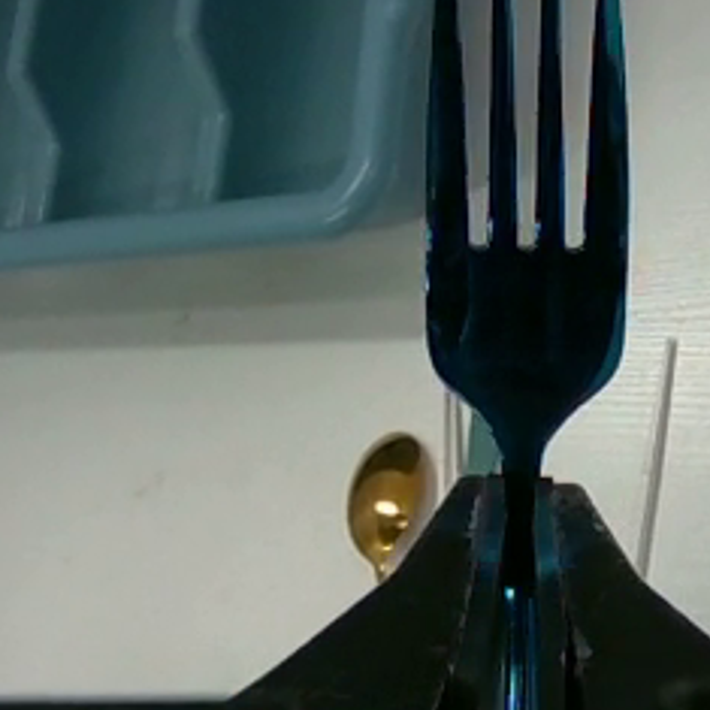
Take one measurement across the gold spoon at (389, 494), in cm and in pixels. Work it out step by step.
Real span ≈ 5.6 cm
Edge pixels: (367, 561), (410, 432)
Apparent span = sqrt((410 - 367)^2 + (561 - 432)^2) = 136 px
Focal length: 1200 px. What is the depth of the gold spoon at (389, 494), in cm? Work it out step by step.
Depth = focal length * real span / apparent span = 1200 * 5.6 / 136 = 49.4 cm
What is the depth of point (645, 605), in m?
0.098
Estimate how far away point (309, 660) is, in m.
0.089
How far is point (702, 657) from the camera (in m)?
0.089
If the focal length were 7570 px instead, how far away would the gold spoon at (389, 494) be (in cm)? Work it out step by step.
Depth = focal length * real span / apparent span = 7570 * 5.6 / 136 = 311.7 cm
